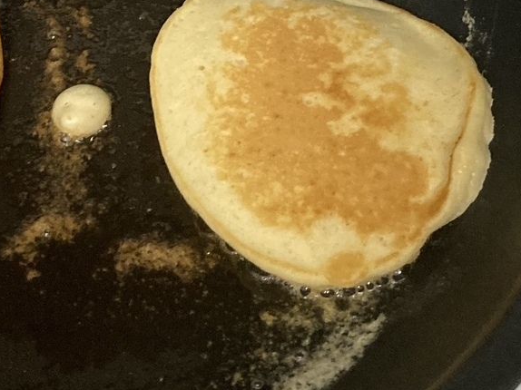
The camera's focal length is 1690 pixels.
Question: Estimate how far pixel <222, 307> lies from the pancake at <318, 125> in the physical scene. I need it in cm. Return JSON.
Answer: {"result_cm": 6}

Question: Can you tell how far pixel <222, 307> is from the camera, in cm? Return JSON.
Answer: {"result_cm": 43}

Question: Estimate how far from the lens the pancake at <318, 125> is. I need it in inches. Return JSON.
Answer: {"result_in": 18}

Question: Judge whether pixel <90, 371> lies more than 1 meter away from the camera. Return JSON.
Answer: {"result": false}

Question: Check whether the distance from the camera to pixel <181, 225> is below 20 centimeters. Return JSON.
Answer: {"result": false}

